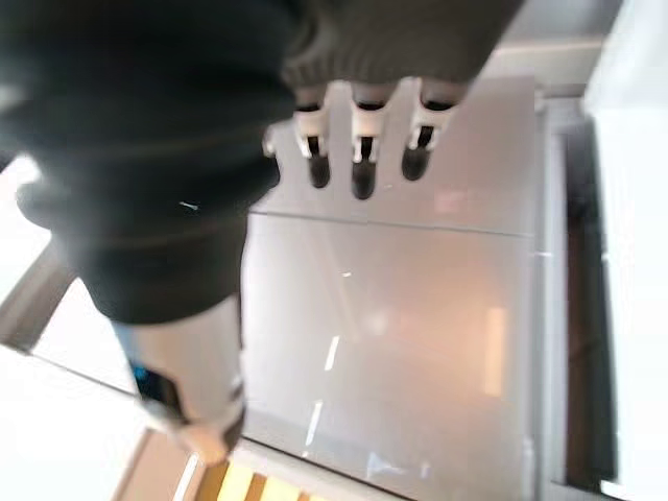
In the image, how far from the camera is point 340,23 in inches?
2.59

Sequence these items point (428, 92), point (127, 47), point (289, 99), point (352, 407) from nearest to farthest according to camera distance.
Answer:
1. point (127, 47)
2. point (289, 99)
3. point (428, 92)
4. point (352, 407)

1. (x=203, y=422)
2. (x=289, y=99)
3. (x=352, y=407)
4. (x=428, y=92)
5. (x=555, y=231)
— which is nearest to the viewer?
(x=289, y=99)

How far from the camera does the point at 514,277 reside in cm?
57.9

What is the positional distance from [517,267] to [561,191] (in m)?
0.253

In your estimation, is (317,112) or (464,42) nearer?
(464,42)

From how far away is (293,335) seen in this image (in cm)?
60.0

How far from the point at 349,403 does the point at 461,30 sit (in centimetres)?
50.8

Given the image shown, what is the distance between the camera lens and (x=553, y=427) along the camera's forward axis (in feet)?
1.587

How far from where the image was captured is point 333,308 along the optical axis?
614 mm

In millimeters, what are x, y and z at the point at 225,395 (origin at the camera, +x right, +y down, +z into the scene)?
(-25, 35, 91)

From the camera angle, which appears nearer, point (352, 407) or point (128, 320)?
point (128, 320)

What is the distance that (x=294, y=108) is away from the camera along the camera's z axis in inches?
2.62

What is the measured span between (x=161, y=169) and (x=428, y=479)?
0.517 metres

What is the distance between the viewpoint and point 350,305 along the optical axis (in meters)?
0.611

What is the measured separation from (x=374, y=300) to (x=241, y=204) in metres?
0.562

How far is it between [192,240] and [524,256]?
2.193 ft

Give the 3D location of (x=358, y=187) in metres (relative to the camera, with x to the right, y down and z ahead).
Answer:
(0.024, -0.047, 0.196)

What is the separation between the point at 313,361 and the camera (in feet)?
1.843

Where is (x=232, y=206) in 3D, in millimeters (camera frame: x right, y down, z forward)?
(-16, -11, 60)

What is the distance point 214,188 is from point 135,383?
0.056m

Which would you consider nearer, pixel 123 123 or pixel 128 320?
pixel 123 123

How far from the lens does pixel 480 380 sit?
0.498m
